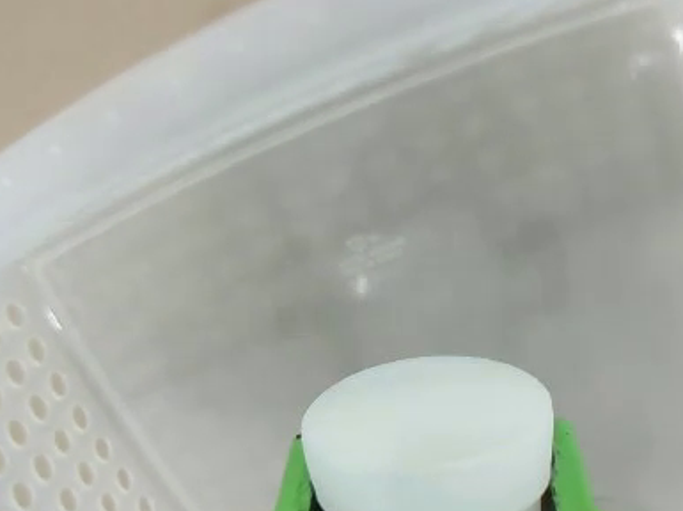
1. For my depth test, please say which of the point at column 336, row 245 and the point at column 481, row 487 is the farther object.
The point at column 336, row 245.
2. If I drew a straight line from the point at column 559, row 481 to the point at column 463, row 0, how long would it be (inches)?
About 3.5 inches.
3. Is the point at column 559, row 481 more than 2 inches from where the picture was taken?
Yep.
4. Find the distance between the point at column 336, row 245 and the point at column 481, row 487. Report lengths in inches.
About 2.9 inches.
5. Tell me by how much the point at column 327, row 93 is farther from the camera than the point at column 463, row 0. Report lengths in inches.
About 2.8 inches.
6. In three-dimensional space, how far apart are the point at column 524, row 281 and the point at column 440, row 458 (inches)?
About 2.5 inches.
